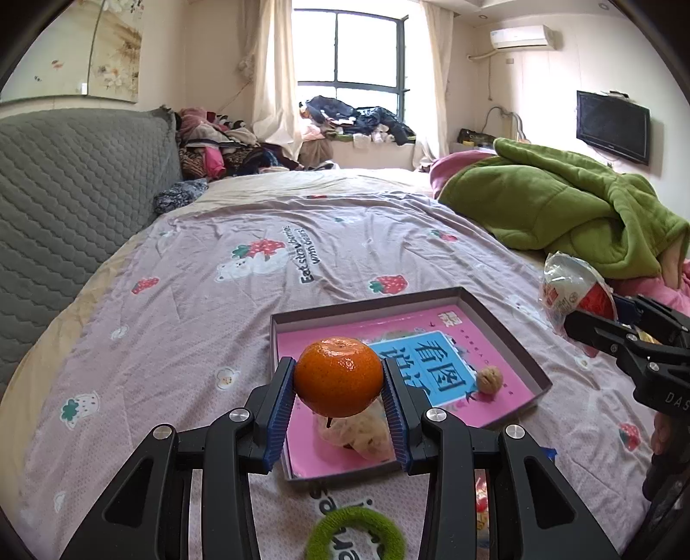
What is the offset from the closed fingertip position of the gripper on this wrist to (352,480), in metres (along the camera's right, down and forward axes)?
(0.010, 0.124, 0.058)

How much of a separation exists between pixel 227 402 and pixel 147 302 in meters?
0.28

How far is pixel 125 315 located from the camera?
1.177 ft

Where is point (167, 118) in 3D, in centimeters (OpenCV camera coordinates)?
(-109.4, -111.8, 113.1)

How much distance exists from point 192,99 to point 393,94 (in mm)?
2460

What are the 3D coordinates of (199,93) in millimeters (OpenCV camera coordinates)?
(-1334, -1909, 1695)

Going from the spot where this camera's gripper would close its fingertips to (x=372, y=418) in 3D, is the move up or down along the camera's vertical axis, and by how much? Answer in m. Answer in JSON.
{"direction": "down", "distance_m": 0.069}

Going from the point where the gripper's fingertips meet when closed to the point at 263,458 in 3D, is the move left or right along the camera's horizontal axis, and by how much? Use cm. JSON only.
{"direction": "left", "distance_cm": 2.2}

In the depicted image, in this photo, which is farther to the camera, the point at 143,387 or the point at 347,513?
the point at 143,387

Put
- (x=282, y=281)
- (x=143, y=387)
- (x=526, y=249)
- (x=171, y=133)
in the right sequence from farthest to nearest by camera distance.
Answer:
(x=171, y=133)
(x=526, y=249)
(x=282, y=281)
(x=143, y=387)

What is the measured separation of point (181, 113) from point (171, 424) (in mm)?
2065

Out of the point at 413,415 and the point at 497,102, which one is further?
the point at 497,102

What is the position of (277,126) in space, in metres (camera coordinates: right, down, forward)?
(-0.547, -1.466, 1.932)

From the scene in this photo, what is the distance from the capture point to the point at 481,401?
0.832ft

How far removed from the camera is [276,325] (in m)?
0.35

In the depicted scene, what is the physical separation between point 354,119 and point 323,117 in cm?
35.3

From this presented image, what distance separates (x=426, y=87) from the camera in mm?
2190

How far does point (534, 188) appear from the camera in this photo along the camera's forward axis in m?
0.54

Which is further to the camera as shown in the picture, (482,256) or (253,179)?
(253,179)

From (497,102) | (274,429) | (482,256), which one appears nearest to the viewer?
(274,429)

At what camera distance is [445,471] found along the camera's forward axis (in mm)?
53

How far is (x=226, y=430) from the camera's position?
68mm

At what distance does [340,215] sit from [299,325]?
461 millimetres

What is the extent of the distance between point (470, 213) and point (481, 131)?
2.81 meters

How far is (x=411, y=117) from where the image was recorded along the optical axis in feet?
9.02

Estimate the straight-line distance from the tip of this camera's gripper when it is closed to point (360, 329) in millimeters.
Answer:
236

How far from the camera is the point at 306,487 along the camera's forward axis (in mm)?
188
